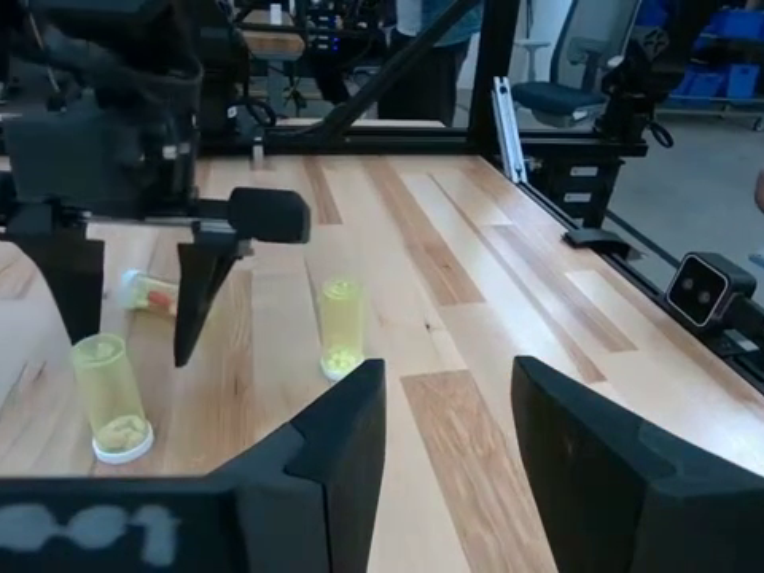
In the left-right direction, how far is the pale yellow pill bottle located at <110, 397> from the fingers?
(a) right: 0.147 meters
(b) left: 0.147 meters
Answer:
b
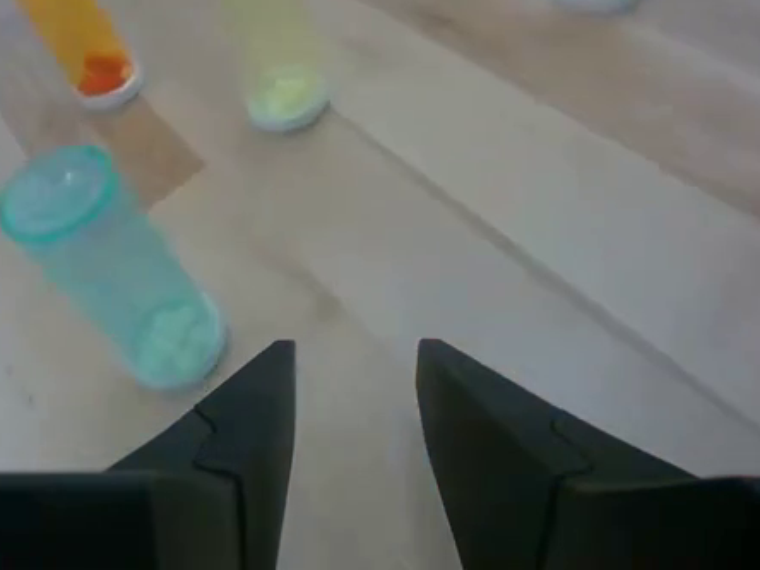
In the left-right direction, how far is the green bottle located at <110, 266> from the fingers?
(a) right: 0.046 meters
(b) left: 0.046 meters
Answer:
b
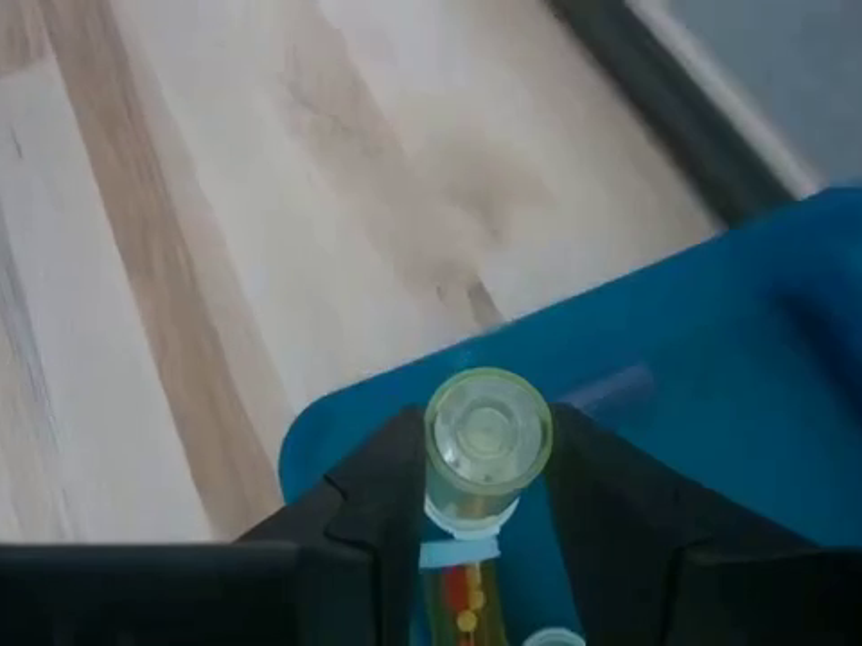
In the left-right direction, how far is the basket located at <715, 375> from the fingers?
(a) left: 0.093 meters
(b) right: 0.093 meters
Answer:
b
